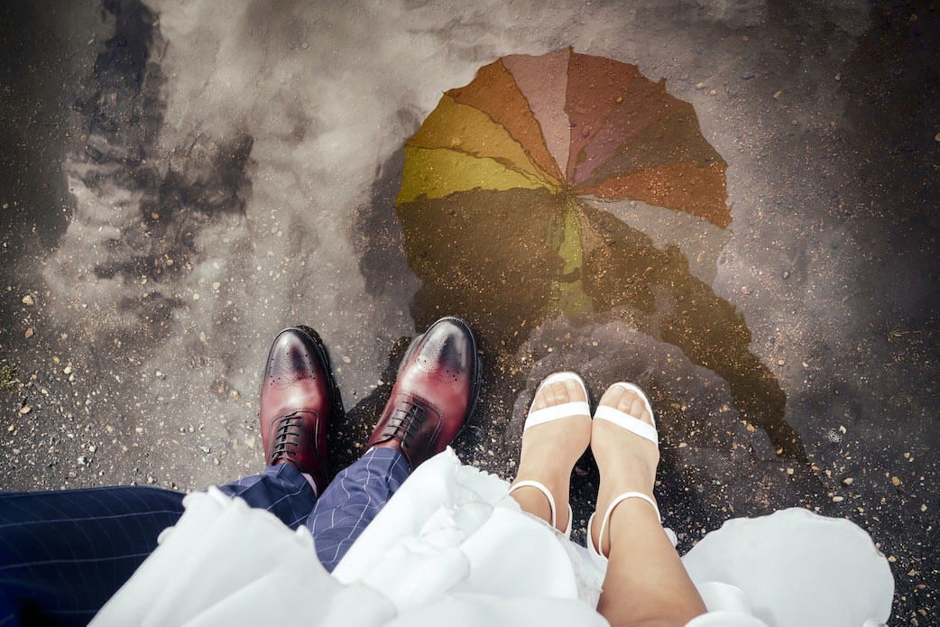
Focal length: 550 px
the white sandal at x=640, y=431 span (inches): 9
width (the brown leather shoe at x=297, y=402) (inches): 4
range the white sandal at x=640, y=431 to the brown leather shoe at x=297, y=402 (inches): 18
